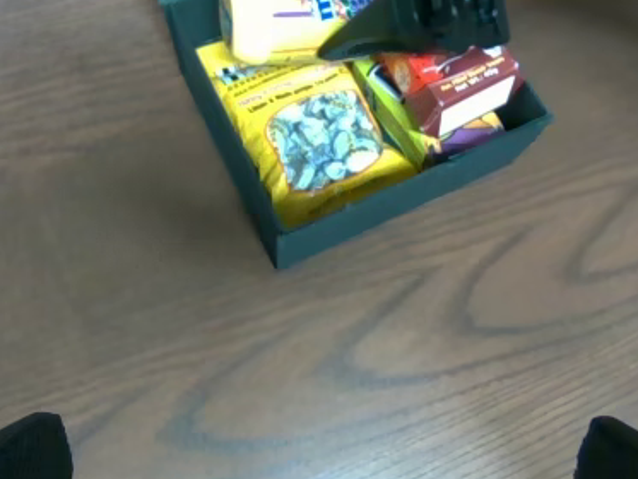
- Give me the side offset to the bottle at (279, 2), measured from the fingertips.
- left 2.7cm
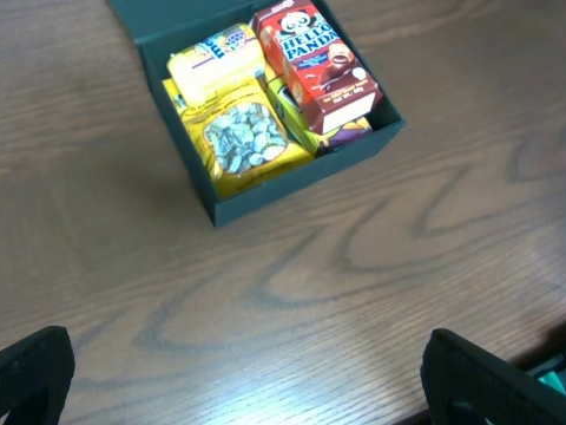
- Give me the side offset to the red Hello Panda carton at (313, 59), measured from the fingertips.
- right 6.3cm
